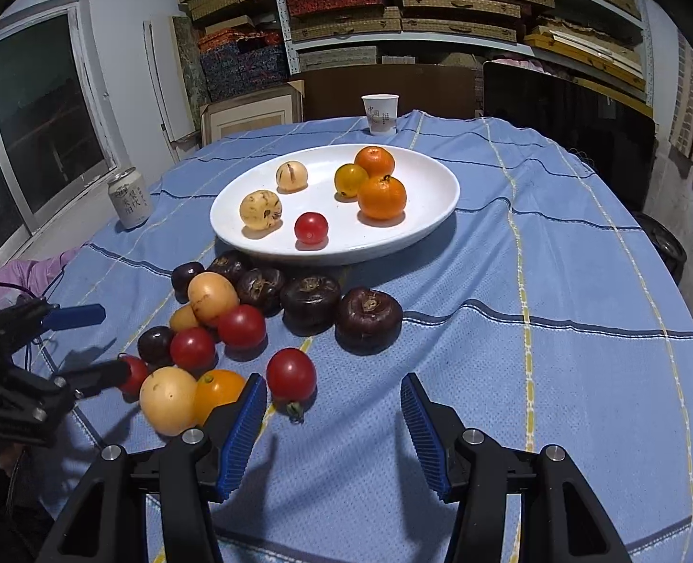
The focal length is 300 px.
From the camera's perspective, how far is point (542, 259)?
22.6 cm

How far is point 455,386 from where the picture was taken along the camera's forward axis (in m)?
0.15

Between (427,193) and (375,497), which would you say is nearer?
(375,497)

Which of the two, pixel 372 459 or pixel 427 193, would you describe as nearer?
pixel 372 459

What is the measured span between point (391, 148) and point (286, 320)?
0.913 feet

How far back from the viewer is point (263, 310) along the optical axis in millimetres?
206

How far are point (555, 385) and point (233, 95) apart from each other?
1909 millimetres

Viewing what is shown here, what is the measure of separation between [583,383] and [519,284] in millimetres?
95

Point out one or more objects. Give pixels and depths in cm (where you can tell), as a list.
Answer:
- blue checked tablecloth (572, 361): 15.0 cm
- shallow white oval ceramic plate (434, 214)
- lilac sleeve (22, 277)

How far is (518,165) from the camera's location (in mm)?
386

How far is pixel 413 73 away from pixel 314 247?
1306mm

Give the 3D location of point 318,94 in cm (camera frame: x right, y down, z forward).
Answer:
(-13.2, -94.4, 126.2)

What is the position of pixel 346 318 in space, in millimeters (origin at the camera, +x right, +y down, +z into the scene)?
(0, 23, 180)

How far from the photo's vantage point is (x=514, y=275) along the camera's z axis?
0.21 meters

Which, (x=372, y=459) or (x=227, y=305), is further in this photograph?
(x=227, y=305)

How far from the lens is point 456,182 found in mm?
272

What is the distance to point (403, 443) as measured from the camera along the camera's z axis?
131mm

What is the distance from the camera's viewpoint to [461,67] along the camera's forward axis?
1006 millimetres
